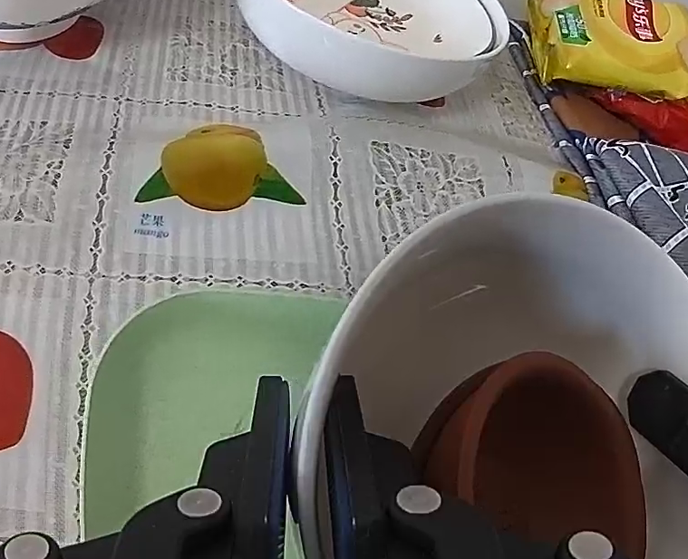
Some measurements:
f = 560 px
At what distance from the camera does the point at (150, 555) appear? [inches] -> About 2.5 inches.
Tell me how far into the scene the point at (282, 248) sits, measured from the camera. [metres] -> About 0.276 metres.
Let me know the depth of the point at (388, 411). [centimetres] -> About 13.6 centimetres.
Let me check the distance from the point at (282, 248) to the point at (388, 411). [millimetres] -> About 154 millimetres.
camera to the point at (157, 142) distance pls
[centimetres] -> About 27.9 centimetres.
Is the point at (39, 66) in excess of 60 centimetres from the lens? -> No.
